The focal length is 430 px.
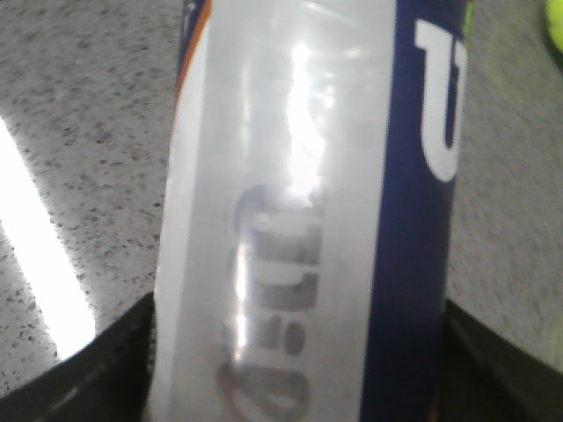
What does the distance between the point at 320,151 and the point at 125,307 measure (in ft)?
0.56

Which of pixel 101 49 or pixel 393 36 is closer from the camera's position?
pixel 393 36

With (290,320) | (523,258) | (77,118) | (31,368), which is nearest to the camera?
(290,320)

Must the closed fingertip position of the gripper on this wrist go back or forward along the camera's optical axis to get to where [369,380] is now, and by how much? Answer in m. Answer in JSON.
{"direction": "back", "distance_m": 0.042}

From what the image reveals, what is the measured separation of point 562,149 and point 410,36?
26.5 centimetres

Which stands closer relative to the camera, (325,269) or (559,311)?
(325,269)

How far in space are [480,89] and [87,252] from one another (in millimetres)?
249

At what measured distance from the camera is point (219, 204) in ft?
0.25

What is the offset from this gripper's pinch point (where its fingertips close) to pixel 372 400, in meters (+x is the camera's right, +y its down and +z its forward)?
(0.013, 0.002, -0.042)

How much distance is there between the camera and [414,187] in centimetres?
7.7

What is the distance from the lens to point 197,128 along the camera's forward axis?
0.08m

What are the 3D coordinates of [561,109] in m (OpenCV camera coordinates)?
(0.187, -0.061, 0.289)

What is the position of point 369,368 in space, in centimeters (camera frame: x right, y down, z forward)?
(1.6, 2.9, 7.4)

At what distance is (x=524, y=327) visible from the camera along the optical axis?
0.855ft

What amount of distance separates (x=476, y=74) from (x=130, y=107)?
0.21m

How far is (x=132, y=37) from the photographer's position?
22.9cm

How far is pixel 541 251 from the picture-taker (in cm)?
27.1

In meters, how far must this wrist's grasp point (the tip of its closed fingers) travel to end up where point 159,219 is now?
0.12

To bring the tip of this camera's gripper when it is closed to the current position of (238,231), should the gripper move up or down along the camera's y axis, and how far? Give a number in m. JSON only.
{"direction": "up", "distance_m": 0.027}

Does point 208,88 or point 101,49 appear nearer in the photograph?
point 208,88

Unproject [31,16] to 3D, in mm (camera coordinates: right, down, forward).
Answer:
(-124, -93, 219)

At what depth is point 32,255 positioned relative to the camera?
204 millimetres

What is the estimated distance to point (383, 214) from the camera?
0.244 ft

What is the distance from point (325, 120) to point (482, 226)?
223 mm

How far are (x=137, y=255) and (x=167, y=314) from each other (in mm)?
141

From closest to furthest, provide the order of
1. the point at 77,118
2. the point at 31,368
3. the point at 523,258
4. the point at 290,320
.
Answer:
1. the point at 290,320
2. the point at 31,368
3. the point at 77,118
4. the point at 523,258

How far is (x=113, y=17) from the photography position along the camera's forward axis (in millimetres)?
229
